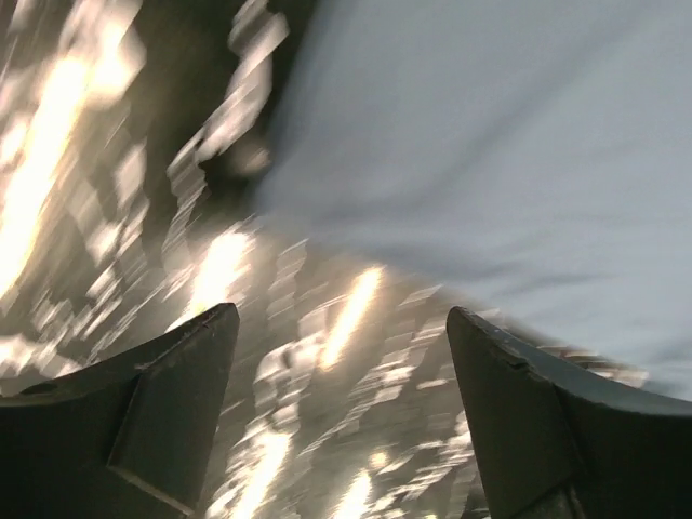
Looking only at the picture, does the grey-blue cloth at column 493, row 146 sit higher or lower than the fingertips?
higher
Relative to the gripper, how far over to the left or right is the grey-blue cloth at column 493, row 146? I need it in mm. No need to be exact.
right: 84 mm
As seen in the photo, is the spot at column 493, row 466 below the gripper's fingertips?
yes
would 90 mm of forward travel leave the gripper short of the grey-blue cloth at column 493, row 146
yes
